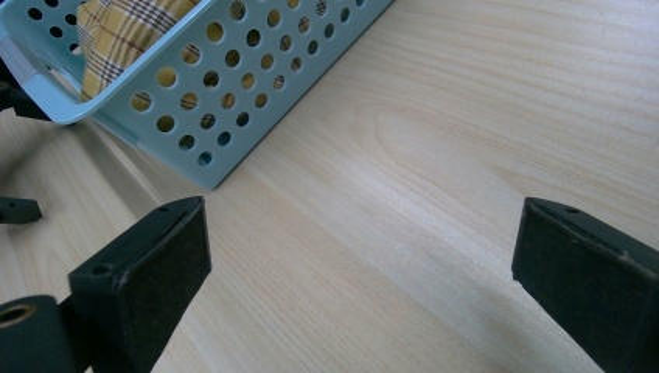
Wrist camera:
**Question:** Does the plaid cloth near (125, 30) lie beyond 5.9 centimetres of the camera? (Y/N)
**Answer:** Y

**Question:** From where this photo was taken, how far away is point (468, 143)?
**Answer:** 16.4 centimetres

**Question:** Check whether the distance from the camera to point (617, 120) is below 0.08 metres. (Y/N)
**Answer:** N

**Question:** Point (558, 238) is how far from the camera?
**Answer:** 7.7 centimetres

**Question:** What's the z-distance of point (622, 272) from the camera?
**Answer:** 6.3 centimetres

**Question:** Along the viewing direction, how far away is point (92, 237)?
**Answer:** 21.8 centimetres

